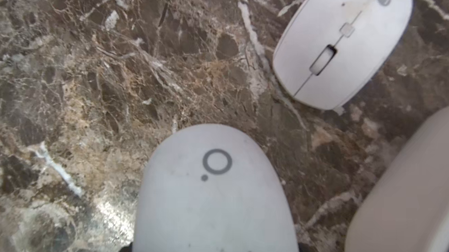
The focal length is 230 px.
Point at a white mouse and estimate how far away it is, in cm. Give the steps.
Position in the image: (345, 29)
Endpoints: (303, 3), (383, 61)
Apparent size = √((383 - 303)² + (61 - 3)²) = 99 px
Real size ≈ 5.9 cm
Distance from the camera = focal length · real size / apparent size = 230 · 5.9 / 99 = 13.7 cm
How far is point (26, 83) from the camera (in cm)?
15.2
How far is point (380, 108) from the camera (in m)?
0.157
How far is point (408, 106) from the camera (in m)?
0.158
